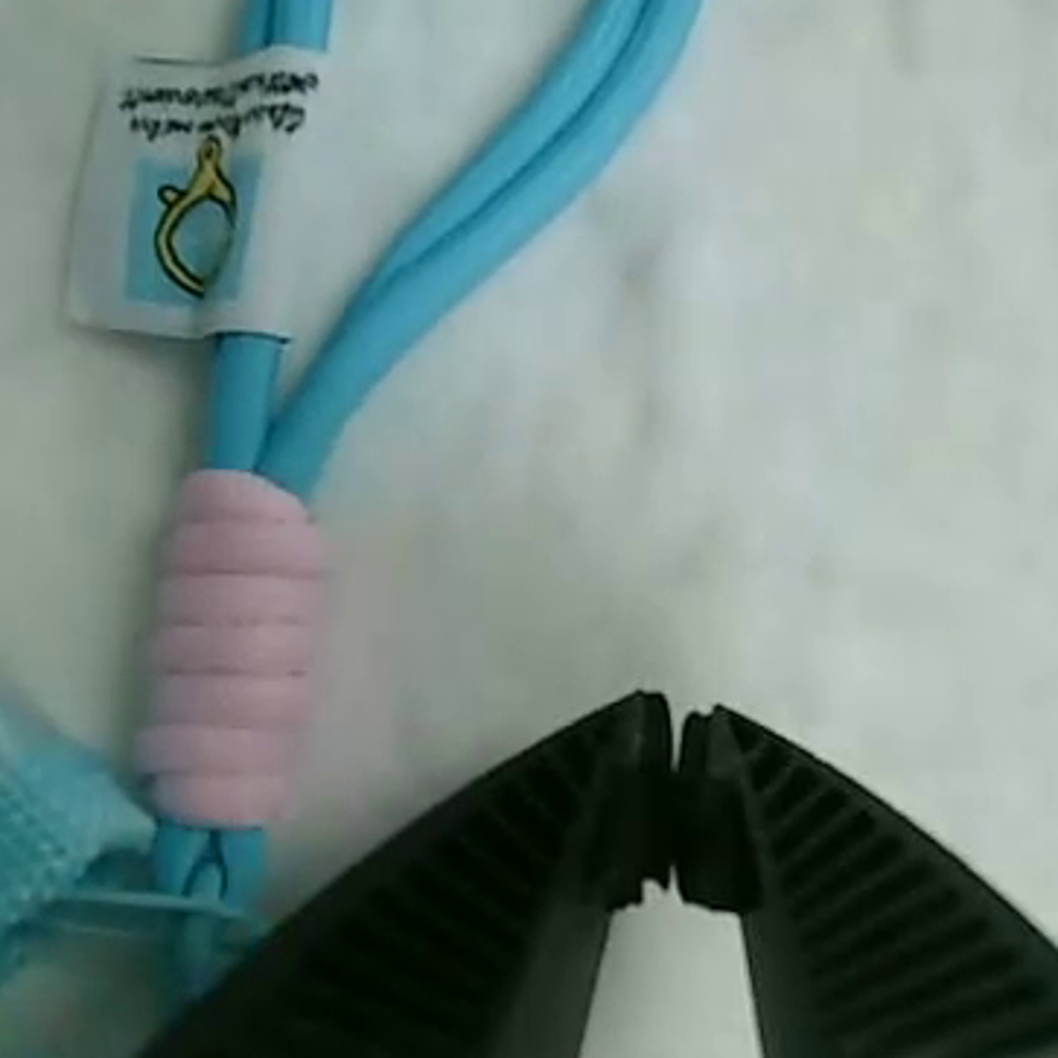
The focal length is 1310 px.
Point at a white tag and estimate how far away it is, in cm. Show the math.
Location: (187, 231)
Opposite edges: (180, 337), (203, 64)
Apparent size = √((203 − 180)² + (337 − 64)²) = 274 px
Real size ≈ 3.5 cm
Depth = focal length × real size / apparent size = 1310 × 3.5 / 274 = 16.7 cm
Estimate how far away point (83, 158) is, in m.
0.165
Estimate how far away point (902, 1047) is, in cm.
8.7
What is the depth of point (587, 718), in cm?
12.9
